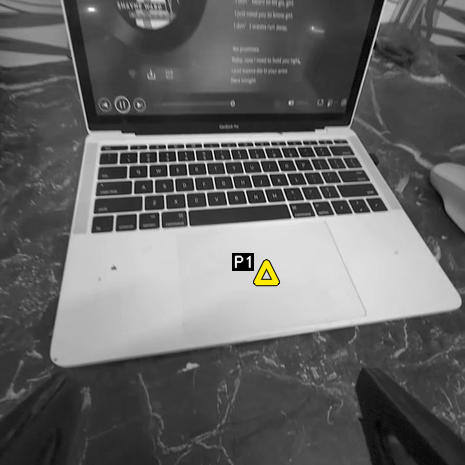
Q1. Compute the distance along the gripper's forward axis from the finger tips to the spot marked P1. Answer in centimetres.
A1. That'd be 12.7 cm.

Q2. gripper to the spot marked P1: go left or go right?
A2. Right, that's it.

